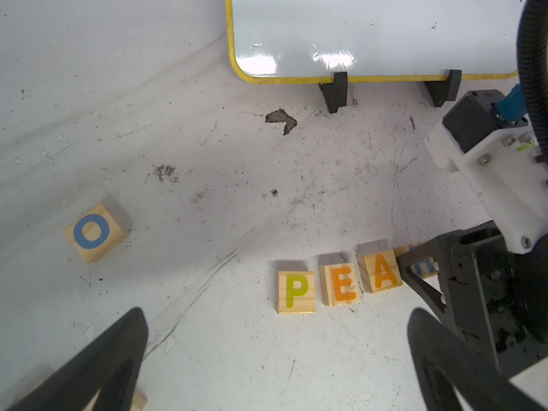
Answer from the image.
Tell me which way, left or right, the TCP should go for the orange-lettered block at (339,276).
1: left 2: right
2
How much does the wrist need to advance for the fingertips to be even with the orange-lettered block at (339,276)?
1: 0.10 metres 2: 0.05 metres
1
